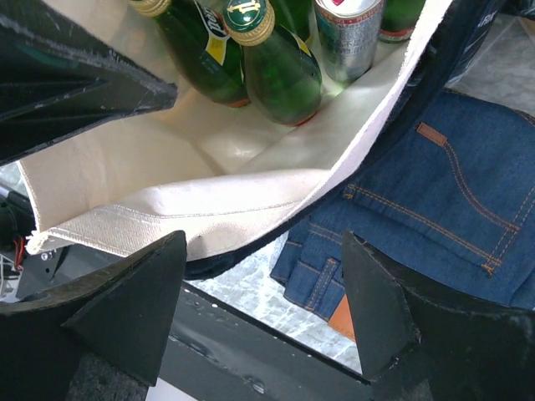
Operator: how far are the fingertips from the blue denim jeans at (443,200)?
Robot: Distance is 22.9 cm.
Operator: Going 7 cm along the direction the fingers point: short of the silver-topped can still?
Robot: yes
Operator: You're trying to reach the silver-topped can. Move left or right?
Robot: Right, as far as I can tell.
